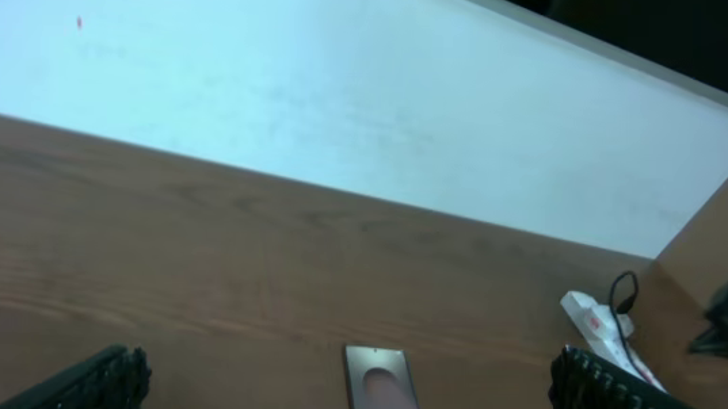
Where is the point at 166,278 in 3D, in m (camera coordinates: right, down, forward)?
(-0.227, 0.085, 0.495)

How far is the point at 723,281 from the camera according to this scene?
36.72 inches

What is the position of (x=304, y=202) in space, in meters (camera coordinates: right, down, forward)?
(-0.099, -0.003, 0.725)

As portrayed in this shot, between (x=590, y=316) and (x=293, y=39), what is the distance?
614 millimetres

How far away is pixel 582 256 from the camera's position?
3.114 feet

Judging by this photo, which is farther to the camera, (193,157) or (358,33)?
(193,157)

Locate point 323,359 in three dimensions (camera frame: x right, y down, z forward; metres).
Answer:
(-0.046, 0.173, 0.485)

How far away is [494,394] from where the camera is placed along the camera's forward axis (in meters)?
0.536

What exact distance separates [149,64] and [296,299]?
0.398m

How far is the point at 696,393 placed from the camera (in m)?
0.692

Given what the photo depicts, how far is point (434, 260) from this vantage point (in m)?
0.726

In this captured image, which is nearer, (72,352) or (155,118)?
(72,352)

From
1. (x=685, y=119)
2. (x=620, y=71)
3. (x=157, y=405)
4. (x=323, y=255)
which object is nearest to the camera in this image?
(x=157, y=405)

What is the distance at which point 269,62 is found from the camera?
25.75 inches

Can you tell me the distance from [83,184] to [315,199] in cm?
33.9

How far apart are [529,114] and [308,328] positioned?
541mm

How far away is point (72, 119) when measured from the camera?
2.117 feet

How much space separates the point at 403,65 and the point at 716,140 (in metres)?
0.683

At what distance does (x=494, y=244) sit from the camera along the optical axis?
0.844 metres

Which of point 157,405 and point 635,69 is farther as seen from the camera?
point 635,69

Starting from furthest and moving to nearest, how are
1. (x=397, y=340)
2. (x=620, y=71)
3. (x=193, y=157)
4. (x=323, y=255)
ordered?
1. (x=620, y=71)
2. (x=193, y=157)
3. (x=323, y=255)
4. (x=397, y=340)

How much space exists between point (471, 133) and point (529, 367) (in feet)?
1.298

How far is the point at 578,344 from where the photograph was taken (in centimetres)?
68.4
